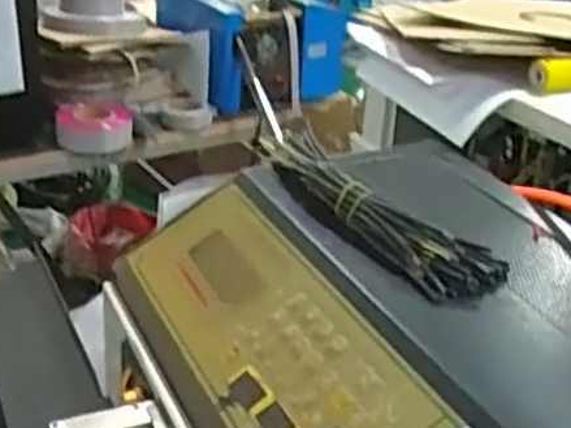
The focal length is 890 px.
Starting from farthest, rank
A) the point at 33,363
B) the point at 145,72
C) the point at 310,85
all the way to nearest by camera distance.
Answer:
the point at 310,85
the point at 145,72
the point at 33,363

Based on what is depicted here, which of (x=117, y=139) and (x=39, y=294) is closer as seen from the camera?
(x=39, y=294)

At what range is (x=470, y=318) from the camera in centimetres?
64.0

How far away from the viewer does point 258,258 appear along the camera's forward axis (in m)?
0.730

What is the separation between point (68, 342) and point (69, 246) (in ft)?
6.170

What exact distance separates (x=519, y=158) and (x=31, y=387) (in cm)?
66.0

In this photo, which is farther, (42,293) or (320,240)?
(42,293)

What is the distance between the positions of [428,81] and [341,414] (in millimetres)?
547

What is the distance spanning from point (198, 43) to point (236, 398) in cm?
153.3

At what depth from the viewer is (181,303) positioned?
0.738 m

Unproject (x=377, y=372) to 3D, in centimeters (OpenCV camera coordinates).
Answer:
(6.0, 10.3, 58.9)

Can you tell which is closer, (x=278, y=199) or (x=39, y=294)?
(x=278, y=199)

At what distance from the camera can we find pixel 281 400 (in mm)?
609

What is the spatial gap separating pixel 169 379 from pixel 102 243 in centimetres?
220.0

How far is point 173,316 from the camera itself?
729 millimetres

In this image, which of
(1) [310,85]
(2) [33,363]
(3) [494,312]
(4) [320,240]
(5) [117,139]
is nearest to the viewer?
(3) [494,312]

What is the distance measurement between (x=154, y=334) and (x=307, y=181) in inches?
7.33

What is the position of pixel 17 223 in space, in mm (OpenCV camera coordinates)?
(-859, 30, 2827)

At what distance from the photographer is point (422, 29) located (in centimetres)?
111.3

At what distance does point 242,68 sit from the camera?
1970mm

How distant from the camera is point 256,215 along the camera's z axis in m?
0.778

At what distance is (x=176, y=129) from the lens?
1920 mm

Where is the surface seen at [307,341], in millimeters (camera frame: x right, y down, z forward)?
(15, 90, 639)
